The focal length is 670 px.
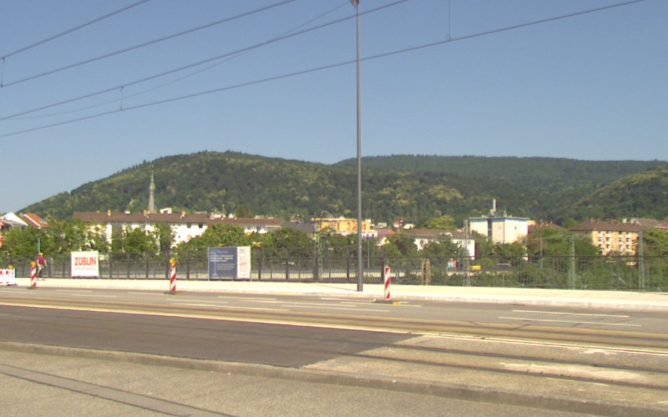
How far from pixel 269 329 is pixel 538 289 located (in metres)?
18.8

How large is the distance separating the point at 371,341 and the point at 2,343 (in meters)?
5.37

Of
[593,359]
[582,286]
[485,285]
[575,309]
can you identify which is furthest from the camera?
[485,285]

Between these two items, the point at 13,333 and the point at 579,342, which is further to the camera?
the point at 13,333

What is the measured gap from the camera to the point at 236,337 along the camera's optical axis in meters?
9.98

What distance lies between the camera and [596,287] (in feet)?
85.4

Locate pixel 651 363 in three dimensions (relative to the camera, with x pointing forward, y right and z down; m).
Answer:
(7.59, 3.48, 1.67)

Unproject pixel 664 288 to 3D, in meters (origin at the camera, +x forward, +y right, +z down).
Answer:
(24.79, 11.73, 2.81)

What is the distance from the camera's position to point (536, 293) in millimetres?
25148

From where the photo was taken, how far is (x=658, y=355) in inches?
314

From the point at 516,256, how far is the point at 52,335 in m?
21.3

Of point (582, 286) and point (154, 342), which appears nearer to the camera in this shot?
point (154, 342)

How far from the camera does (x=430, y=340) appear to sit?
9534 mm

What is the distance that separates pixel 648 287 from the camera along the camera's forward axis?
2513 cm

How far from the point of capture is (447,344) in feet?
29.7

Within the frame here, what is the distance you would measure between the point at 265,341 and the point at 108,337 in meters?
2.56

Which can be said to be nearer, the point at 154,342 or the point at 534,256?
the point at 154,342

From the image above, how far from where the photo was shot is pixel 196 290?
105 feet

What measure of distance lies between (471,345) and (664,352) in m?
2.22

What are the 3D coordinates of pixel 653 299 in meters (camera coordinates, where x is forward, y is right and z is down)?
(22.11, 10.15, 2.84)

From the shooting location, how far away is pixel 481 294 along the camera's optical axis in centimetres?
2516

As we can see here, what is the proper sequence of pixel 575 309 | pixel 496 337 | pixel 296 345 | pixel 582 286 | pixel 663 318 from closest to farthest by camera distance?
pixel 296 345 < pixel 496 337 < pixel 663 318 < pixel 575 309 < pixel 582 286

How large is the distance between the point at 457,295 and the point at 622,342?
15.2m
